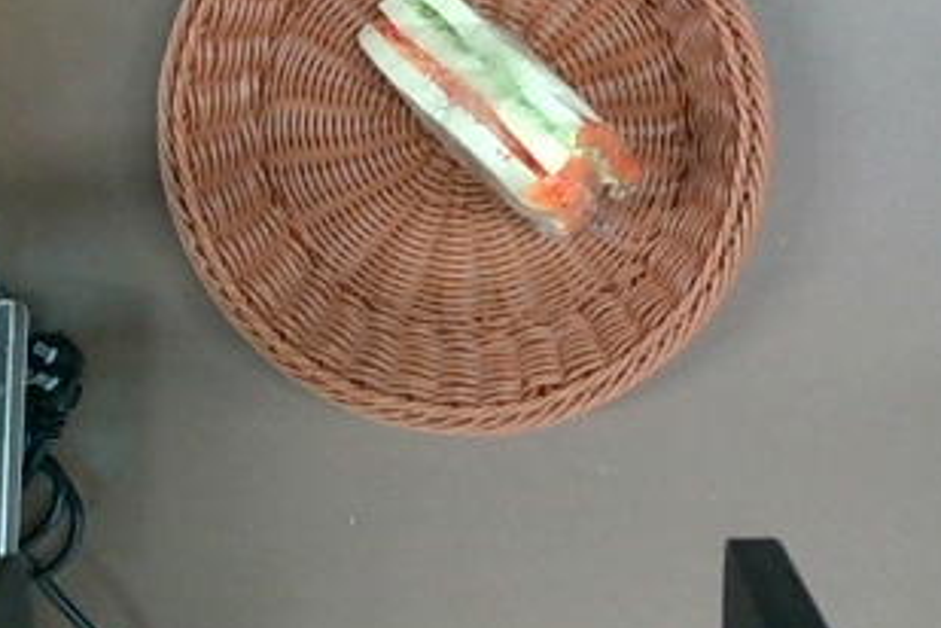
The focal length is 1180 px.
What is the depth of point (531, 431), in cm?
63.9
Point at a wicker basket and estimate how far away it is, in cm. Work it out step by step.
Location: (366, 263)
Opposite edges: (159, 126), (768, 126)
Size in the image = 768 - 159 = 609 px
Physical size ~ 29.1 cm
Depth = focal length * physical size / size in the image = 1180 * 29.1 / 609 = 56.4 cm
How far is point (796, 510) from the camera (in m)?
0.638
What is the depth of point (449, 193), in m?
0.608
